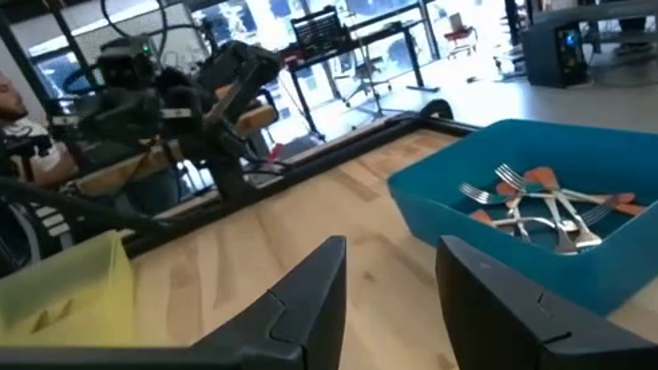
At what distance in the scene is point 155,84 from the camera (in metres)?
0.592

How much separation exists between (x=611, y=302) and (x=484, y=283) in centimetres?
27.2

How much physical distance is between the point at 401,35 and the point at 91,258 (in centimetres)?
374.1

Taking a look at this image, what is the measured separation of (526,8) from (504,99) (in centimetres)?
81.9

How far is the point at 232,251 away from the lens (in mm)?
563

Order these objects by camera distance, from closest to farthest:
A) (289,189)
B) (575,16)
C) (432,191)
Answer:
(432,191), (289,189), (575,16)

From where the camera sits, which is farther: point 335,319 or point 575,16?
point 575,16

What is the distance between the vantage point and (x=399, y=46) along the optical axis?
3.968 meters

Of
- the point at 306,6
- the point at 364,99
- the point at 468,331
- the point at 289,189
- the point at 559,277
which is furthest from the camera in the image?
the point at 364,99

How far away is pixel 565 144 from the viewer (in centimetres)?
45.1

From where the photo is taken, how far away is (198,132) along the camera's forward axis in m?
0.688

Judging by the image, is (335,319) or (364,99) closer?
(335,319)

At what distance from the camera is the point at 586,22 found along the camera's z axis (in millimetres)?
3210

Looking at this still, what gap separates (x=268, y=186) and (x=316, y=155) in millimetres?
99

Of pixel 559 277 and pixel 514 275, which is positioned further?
pixel 559 277

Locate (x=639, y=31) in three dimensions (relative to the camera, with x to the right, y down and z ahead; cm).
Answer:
(250.3, -123.9, 330.7)

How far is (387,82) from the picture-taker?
157.95 inches

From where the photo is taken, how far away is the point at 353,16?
3.837m

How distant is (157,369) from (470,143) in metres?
0.519

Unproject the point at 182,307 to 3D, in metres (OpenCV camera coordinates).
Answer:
(-0.154, 0.130, 0.473)

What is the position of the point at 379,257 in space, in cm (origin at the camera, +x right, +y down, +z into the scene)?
(5.1, 7.3, 44.0)

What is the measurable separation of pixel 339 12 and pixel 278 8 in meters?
0.519

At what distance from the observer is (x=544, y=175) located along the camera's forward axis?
468 mm
